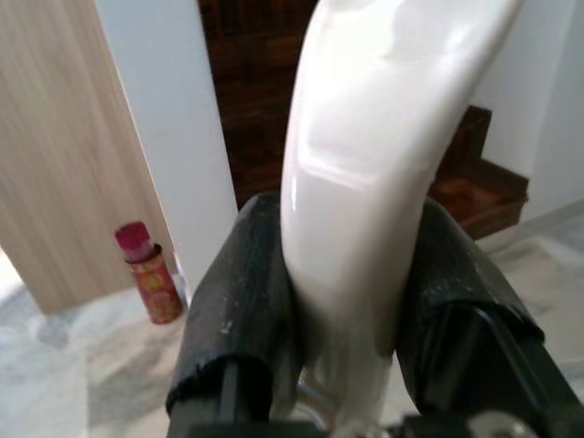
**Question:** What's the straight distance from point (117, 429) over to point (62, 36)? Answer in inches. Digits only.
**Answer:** 36.4

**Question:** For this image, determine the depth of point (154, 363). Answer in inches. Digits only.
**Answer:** 40.9

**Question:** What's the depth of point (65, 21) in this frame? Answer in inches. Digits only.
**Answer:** 34.9

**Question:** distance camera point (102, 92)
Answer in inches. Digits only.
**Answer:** 38.6

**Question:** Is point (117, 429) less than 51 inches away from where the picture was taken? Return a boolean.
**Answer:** True

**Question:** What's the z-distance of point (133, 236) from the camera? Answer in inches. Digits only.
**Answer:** 40.3

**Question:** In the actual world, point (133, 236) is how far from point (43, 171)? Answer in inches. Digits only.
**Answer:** 11.7

